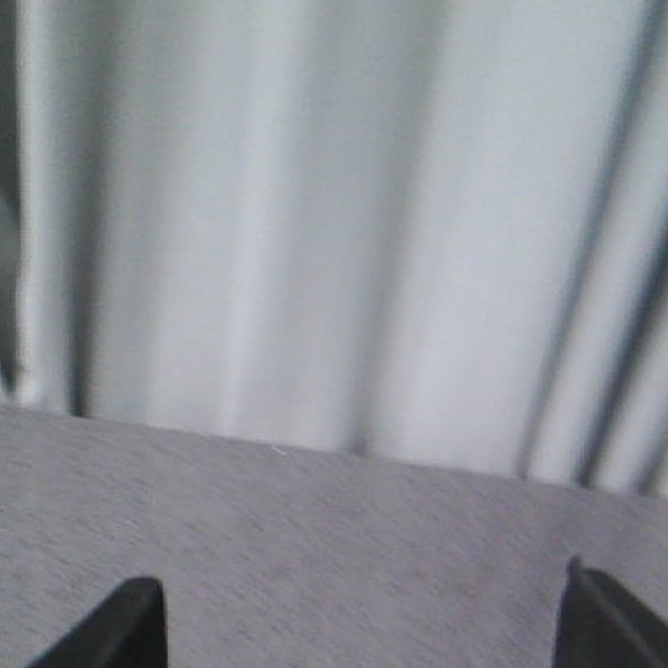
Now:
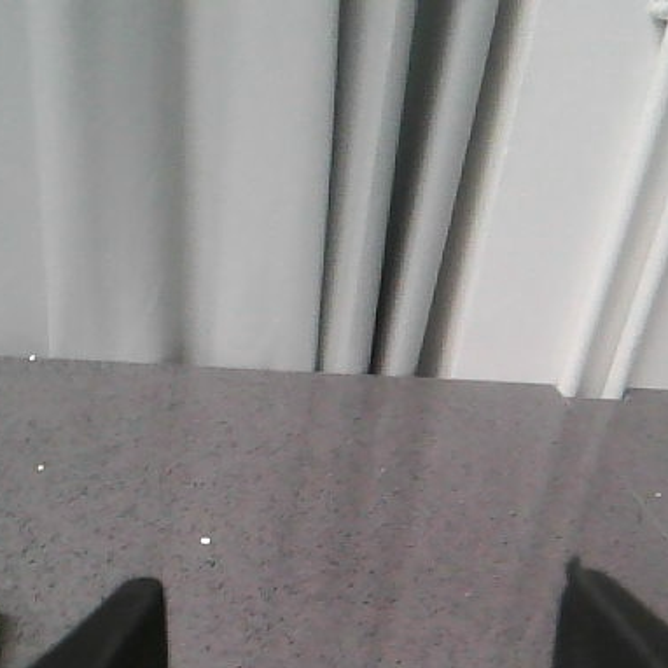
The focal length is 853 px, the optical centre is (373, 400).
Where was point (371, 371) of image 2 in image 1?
[585, 485]
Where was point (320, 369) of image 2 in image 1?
[524, 476]
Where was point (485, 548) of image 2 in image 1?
out of view
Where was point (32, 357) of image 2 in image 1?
[201, 432]
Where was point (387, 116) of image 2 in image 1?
[659, 187]
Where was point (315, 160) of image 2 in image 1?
[561, 235]
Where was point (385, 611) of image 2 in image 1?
out of view
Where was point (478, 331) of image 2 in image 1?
out of view
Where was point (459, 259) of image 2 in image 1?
out of view
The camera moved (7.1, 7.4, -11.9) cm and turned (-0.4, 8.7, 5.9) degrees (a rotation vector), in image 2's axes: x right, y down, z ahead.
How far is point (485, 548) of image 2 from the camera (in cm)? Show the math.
Match in image 1: out of view, so can't triangulate
Depth by eye ~ 60.9 cm
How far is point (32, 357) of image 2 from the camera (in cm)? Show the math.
Match in image 1: (201, 432)
Lens distortion: small
Without the rotation = (201, 432) rotated by (0.4, -8.7, -5.9) degrees = (65, 452)
Parallax in y = 452 - 357 = 95 px
Pixels from centre = 452 - 400 = 52 px
Depth = (focal length * move down - pixels from centre * move ahead) / parallax = (853 * 7.4 - 52 * (-11.9)) / 95 = (6312.2 - (-618.8)) / 95 = 6931 / 95 = 73.0 cm
